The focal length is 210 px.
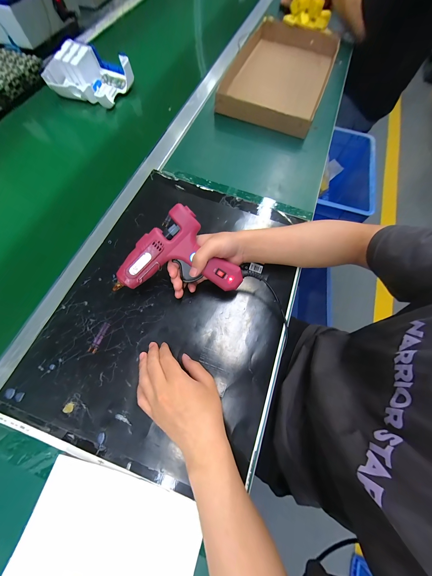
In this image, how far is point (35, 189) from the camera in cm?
91.1

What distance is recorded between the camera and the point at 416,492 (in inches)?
6.51

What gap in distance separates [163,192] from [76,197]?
0.816m

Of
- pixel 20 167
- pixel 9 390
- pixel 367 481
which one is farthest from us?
pixel 20 167

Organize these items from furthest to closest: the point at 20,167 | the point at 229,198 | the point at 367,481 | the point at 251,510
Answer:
the point at 20,167 > the point at 229,198 > the point at 251,510 > the point at 367,481

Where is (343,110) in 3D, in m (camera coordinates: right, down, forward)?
(0.555, -0.770, 0.897)

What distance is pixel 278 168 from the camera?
1.574 feet

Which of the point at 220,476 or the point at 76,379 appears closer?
the point at 220,476

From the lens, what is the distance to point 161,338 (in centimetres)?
32.7

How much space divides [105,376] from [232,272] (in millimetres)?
242

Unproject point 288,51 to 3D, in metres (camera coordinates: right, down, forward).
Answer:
(0.250, -0.816, 0.715)

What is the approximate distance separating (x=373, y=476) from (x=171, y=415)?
0.208 m

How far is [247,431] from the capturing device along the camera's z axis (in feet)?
0.944

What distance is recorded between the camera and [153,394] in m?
0.256

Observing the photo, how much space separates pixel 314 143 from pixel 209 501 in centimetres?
68.8

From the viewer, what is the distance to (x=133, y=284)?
12.19 inches

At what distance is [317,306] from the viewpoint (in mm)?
973

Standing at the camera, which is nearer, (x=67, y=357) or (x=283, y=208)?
(x=67, y=357)

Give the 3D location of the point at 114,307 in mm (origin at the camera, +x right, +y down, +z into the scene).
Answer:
(-168, 32, 342)

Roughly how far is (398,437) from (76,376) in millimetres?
396

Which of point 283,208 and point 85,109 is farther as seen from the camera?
point 85,109

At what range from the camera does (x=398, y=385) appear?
0.764 feet

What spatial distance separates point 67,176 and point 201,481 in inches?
47.46
